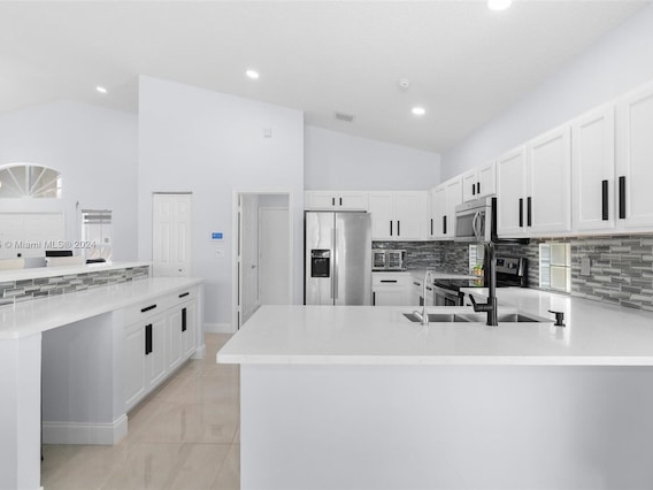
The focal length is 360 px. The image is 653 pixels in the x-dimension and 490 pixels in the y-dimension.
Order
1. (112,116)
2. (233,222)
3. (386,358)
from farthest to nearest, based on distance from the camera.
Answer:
(112,116)
(233,222)
(386,358)

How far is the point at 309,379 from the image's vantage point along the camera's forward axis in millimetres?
1544

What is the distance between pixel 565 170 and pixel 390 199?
326 centimetres

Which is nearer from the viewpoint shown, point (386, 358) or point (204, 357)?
point (386, 358)

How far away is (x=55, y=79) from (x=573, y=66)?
271 inches

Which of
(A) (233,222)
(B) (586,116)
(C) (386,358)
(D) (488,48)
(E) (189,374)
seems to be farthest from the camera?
(A) (233,222)

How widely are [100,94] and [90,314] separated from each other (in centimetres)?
531

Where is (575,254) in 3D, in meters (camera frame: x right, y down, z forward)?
(1.86, 0.07, 2.76)

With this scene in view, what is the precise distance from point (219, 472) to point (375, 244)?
4.13 meters

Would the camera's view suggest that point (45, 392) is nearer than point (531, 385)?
No

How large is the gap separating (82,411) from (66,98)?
640cm

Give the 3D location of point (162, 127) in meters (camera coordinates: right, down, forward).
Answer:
(-2.42, -1.74, 5.26)

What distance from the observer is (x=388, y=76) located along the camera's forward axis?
145 inches

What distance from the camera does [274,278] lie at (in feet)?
22.2

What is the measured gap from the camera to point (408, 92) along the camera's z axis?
155 inches

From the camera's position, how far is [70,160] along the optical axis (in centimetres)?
654

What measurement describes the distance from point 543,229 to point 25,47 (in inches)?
249

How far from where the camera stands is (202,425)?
2.64m

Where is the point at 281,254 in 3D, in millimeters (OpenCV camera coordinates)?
(-858, 183, 6743)

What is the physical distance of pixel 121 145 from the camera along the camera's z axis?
21.5ft

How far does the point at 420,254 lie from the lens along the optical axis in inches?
228

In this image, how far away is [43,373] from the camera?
7.75 feet
